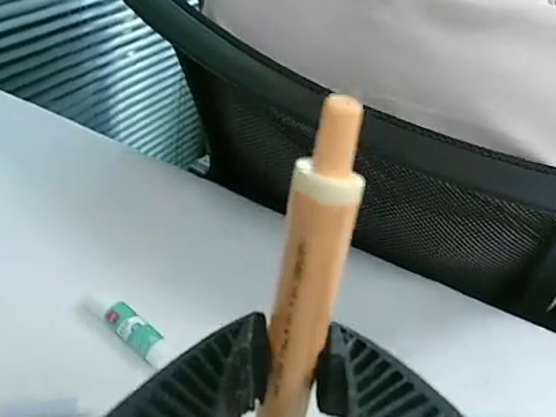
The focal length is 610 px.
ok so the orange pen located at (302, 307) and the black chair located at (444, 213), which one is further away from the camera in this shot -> The black chair.
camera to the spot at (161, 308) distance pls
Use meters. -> About 0.468 meters.
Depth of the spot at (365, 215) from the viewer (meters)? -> About 0.502 meters.
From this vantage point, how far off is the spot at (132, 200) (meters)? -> About 0.562 meters.
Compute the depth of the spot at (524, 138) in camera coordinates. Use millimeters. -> About 426 millimeters.
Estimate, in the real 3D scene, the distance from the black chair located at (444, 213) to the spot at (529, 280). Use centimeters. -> About 9.2 centimeters.
